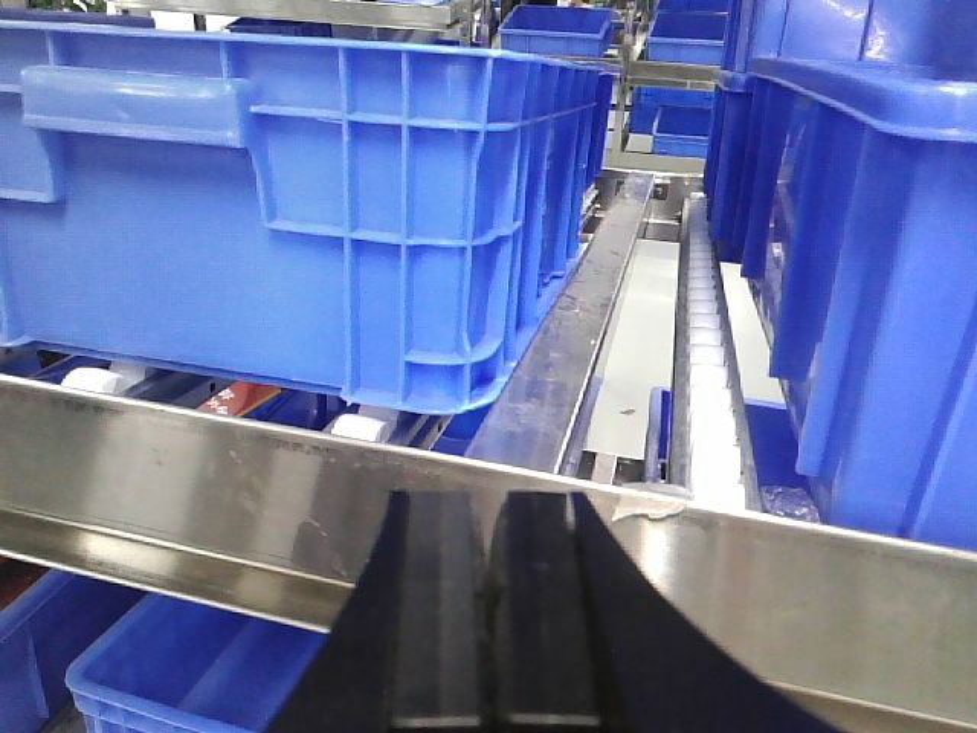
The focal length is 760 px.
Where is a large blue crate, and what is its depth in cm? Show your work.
Position in the image: (316, 214)
Opposite edges: (282, 384), (305, 38)
Apparent size = sqrt((305 - 282)^2 + (384 - 38)^2) = 347 px
Actual size: about 16.5 cm
Distance from the camera = focal length * actual size / apparent size = 760 * 16.5 / 347 = 36.1 cm
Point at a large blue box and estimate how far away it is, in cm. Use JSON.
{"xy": [863, 271], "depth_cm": 28.4}
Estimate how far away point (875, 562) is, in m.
0.262
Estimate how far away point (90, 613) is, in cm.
86.8
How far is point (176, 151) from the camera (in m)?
0.348
